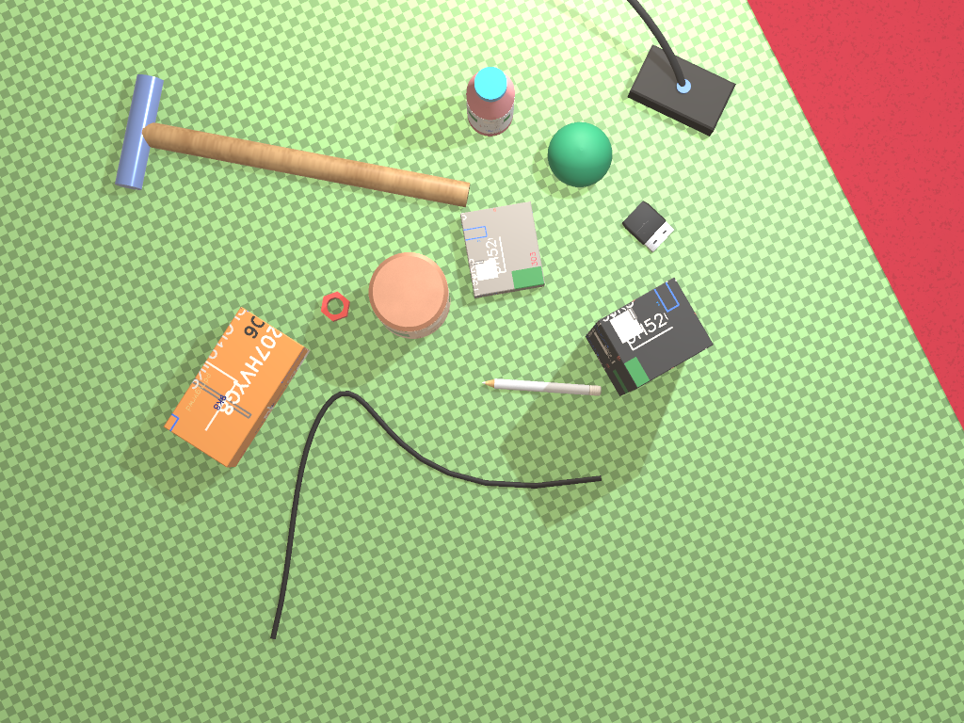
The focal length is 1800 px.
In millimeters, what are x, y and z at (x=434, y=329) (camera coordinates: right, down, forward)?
(-46, -31, 1742)

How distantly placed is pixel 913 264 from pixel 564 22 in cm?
110.1

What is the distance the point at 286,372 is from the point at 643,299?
360 millimetres

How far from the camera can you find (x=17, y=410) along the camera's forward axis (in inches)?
69.86

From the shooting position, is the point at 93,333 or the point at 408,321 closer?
the point at 408,321

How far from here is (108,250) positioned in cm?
178.3

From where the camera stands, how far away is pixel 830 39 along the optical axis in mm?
2736

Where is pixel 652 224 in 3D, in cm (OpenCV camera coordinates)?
(16.8, -13.5, 177.4)

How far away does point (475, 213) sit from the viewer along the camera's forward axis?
175.8 centimetres

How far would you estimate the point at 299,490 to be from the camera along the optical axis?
1.766 m

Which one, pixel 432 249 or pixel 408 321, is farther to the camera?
pixel 432 249

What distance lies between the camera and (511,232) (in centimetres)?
175.7

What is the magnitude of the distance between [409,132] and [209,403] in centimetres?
33.5

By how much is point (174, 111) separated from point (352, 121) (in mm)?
177

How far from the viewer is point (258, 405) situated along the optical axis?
171.0cm

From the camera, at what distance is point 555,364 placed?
69.92 inches
